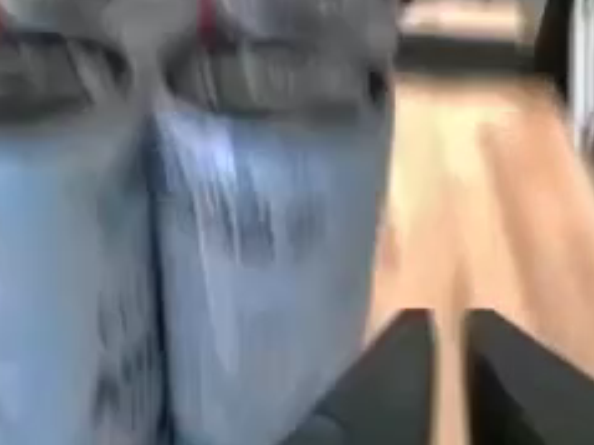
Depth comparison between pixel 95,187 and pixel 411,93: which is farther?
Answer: Pixel 411,93.
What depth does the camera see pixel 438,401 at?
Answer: 493 millimetres.
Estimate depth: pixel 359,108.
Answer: 178 millimetres.
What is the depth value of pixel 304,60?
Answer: 191 millimetres.
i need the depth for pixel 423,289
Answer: 570 millimetres.
